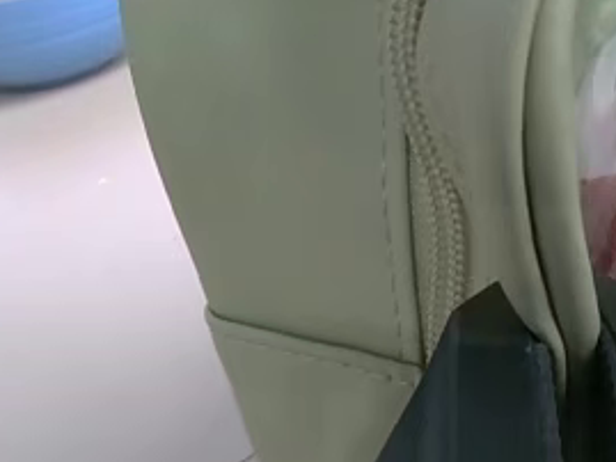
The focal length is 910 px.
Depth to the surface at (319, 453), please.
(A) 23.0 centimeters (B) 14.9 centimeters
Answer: B
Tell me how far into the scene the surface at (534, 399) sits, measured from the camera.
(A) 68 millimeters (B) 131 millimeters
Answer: A
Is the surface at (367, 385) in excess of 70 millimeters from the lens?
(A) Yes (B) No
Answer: A
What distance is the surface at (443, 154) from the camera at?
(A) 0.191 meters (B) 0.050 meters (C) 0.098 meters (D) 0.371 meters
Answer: C
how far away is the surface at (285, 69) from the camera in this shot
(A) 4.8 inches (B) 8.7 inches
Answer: A
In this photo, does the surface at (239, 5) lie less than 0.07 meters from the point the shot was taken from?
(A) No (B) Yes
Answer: A
